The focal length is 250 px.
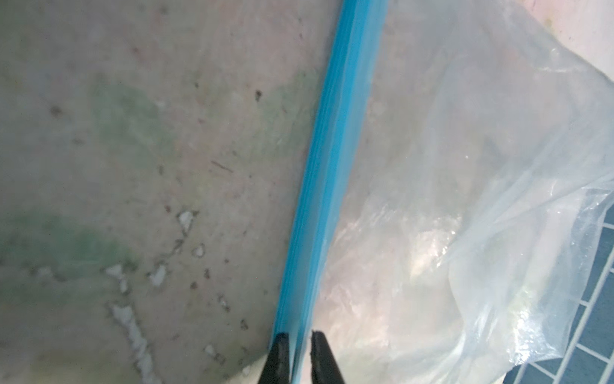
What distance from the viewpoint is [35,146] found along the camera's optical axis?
49mm

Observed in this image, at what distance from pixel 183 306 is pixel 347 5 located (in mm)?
100

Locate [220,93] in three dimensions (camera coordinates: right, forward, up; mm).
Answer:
(-23, 67, 24)

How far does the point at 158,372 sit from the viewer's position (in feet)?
0.240

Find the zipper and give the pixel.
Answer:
[337, 128]

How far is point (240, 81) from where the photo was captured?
0.225 feet

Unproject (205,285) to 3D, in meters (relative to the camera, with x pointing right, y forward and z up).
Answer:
(-0.031, 0.076, -0.027)

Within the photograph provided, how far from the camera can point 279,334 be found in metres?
0.091

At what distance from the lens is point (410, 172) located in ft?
0.395

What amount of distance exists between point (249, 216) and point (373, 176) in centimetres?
5.5

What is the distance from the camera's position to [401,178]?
0.118 meters

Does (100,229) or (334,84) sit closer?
(100,229)

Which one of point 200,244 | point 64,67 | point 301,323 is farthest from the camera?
point 301,323

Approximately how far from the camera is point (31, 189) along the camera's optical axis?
0.162 ft

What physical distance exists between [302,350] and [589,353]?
586 millimetres

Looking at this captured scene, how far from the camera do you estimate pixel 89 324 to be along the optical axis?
6.0 centimetres

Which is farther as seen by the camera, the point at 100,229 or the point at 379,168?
the point at 379,168

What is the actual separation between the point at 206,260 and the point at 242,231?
0.044 feet
